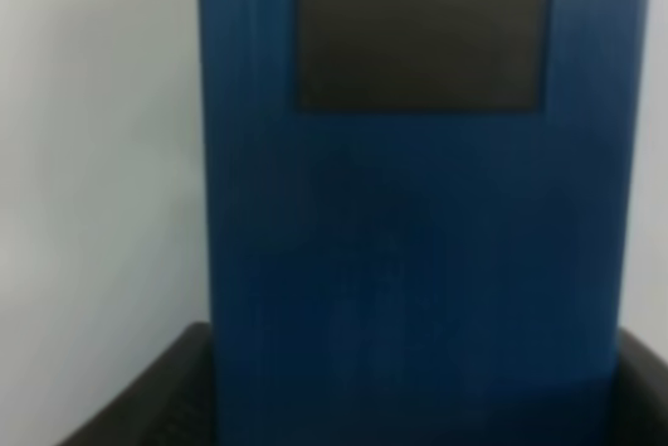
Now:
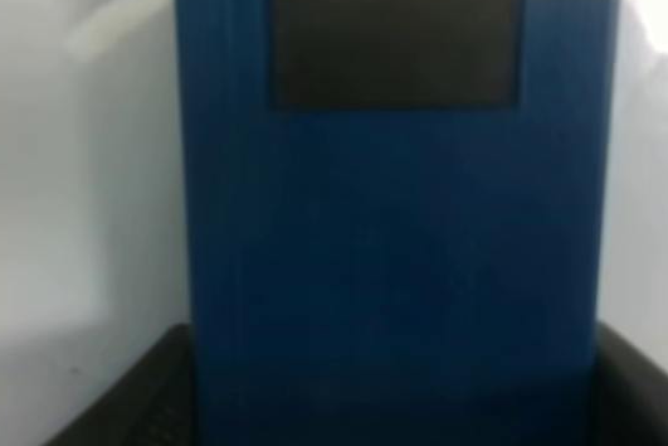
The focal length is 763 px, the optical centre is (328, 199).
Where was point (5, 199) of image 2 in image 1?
out of view
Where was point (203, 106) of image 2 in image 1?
moved
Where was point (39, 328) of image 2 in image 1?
out of view
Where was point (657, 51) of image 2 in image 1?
out of view
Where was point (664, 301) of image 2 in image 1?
out of view
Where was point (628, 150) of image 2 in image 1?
out of view
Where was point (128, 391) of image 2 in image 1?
on the gripper
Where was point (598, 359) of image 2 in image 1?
on the gripper
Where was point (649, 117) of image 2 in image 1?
out of view
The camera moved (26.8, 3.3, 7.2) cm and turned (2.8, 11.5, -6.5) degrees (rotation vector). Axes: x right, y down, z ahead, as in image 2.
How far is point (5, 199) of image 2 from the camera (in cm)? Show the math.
Match in image 1: out of view, so can't triangulate
Depth by eye ~ 12.7 cm
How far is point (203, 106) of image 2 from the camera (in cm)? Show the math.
Match in image 1: it moved, so can't triangulate
Depth by eye ~ 9.4 cm
